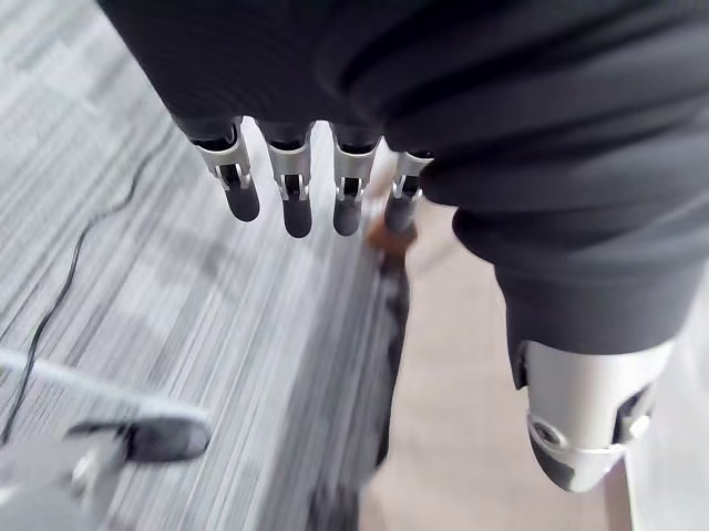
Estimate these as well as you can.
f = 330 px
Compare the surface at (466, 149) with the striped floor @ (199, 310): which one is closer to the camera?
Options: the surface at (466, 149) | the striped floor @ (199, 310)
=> the surface at (466, 149)
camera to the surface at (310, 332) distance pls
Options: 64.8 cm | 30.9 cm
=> 64.8 cm
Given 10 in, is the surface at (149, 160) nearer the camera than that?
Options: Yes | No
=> No
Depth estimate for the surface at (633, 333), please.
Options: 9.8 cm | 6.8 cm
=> 6.8 cm
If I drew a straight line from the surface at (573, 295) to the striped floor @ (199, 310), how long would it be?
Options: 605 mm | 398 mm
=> 605 mm
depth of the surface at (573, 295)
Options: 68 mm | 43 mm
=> 68 mm
